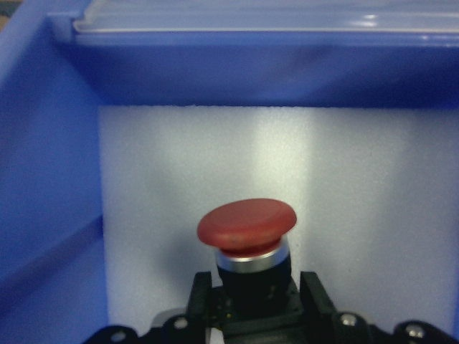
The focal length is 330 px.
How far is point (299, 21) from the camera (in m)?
0.117
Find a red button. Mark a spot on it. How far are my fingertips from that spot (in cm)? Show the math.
Where the fingertips would meet: at (255, 292), depth ≈ 16.0 cm
Red button: at (247, 227), depth ≈ 13.0 cm
Forward = object depth − fingertip depth = 13.0 − 16.0 = -3.0 cm
Right of the fingertips ≈ -0.5 cm
Down from the fingertips ≈ -3.6 cm
Total distance = √(forward² + right² + down²) = √((-3.0)² + (-0.5)² + (-3.6)²) = 4.7 cm
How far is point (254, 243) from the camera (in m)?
0.129
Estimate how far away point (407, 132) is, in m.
0.157
